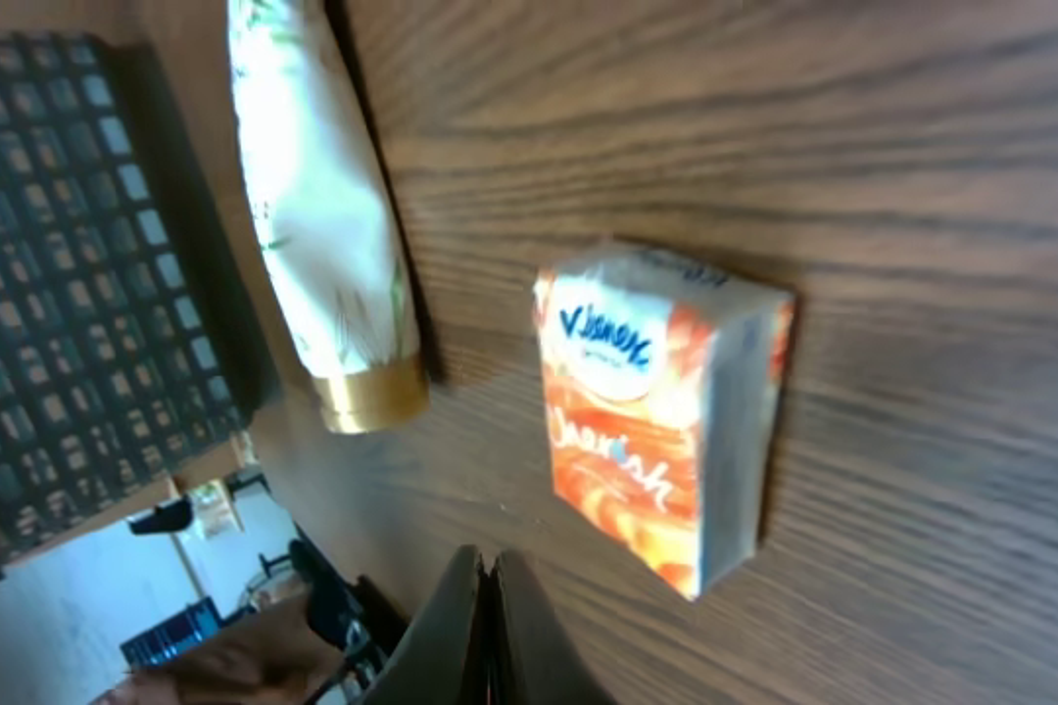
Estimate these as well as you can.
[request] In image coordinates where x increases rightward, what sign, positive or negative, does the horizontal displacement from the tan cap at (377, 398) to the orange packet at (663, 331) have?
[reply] Positive
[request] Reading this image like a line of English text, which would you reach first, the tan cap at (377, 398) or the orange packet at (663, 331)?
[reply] The tan cap
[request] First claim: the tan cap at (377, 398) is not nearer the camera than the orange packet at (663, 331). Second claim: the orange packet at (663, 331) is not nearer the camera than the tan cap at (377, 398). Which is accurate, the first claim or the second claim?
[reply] The first claim
